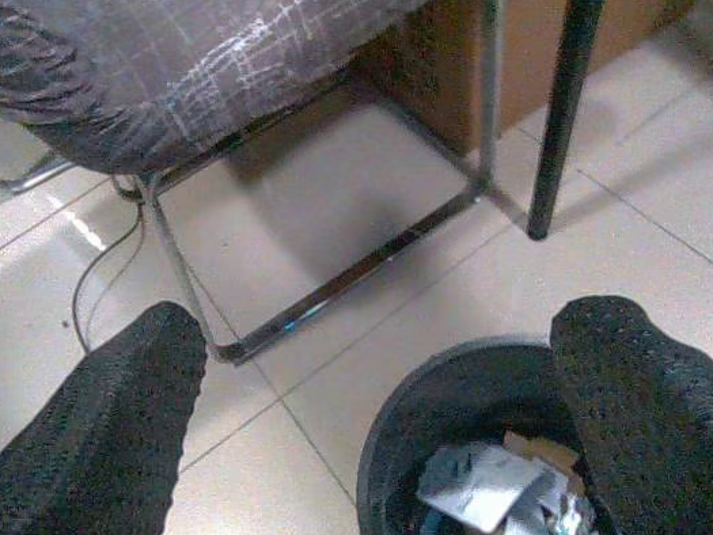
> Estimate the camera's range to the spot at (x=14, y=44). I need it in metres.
0.352 m
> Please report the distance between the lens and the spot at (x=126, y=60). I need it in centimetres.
46.8 cm
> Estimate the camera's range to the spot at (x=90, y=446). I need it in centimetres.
6.2 cm
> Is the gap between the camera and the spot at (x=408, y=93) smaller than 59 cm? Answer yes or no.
no
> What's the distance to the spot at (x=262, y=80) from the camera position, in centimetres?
46.9 cm
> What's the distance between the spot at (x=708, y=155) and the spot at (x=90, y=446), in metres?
0.984 m
